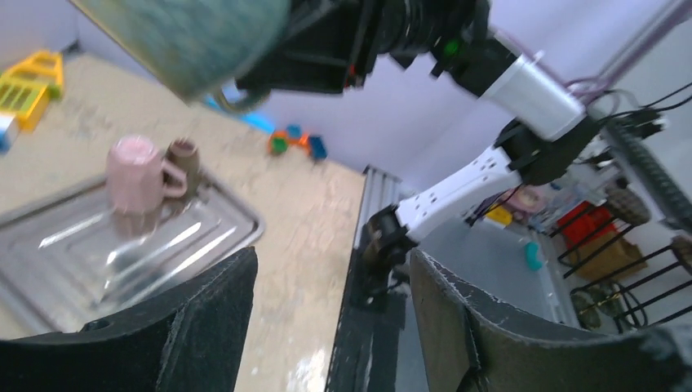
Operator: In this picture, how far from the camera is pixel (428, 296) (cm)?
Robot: 11.3 cm or so.
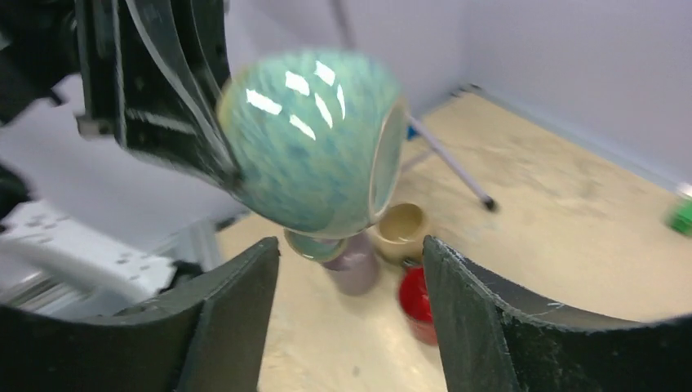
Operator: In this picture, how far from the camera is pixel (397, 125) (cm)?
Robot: 18.8 cm or so.
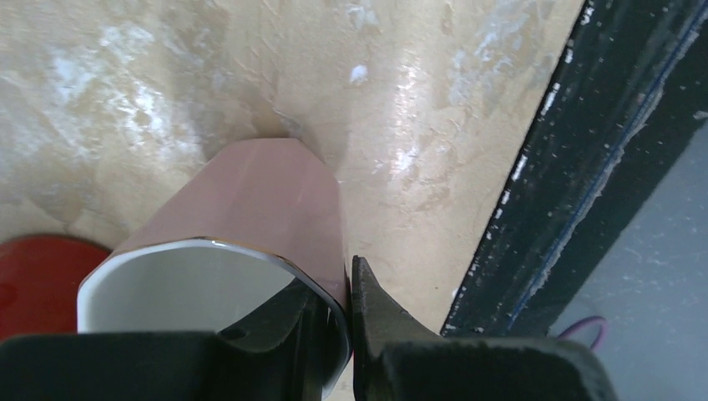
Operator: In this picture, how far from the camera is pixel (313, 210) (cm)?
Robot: 13.7 cm or so.
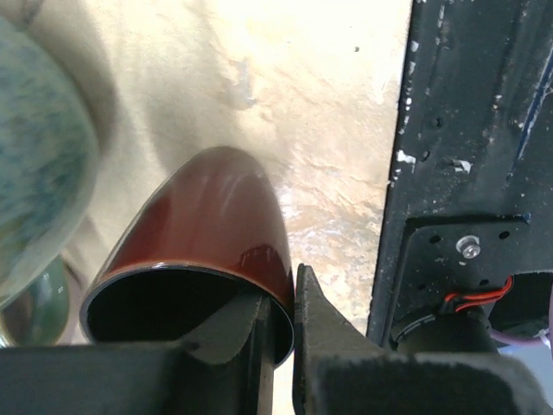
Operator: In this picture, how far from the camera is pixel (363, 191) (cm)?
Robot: 19.4 cm or so.
